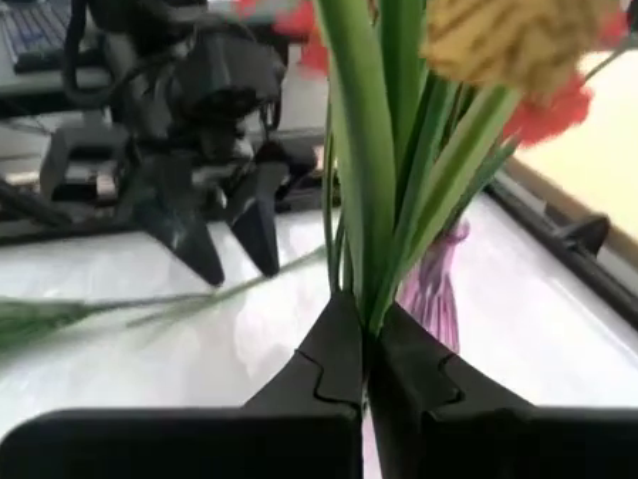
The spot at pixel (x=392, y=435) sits 0.08 m from the camera.
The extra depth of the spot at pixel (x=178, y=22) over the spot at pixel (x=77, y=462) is 0.25 m.
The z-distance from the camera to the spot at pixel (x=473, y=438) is 0.05 m.
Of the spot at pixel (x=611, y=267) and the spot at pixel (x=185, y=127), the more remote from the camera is the spot at pixel (x=611, y=267).
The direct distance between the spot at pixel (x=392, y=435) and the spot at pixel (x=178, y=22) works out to 0.29 m.
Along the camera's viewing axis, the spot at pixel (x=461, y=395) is 0.06 m out.
